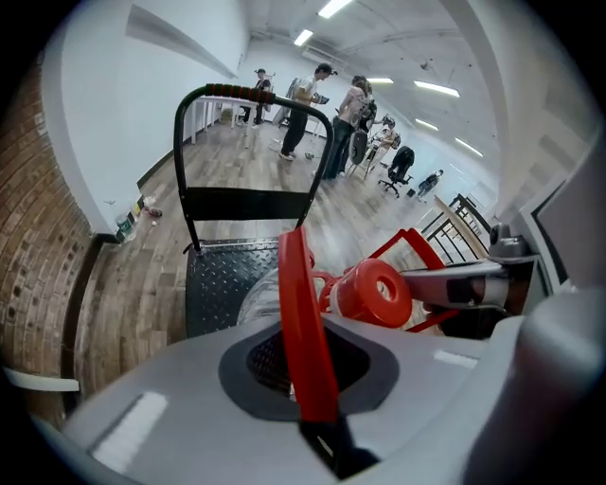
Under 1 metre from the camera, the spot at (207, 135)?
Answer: Nope.
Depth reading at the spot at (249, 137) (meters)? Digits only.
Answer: 2.22
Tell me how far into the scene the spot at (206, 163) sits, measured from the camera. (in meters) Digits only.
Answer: 1.40
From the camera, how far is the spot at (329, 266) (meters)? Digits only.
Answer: 1.04
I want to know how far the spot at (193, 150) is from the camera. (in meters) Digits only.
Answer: 1.53
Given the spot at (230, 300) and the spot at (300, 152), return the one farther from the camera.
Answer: spot at (300, 152)
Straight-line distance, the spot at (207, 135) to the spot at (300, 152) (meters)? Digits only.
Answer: 1.86
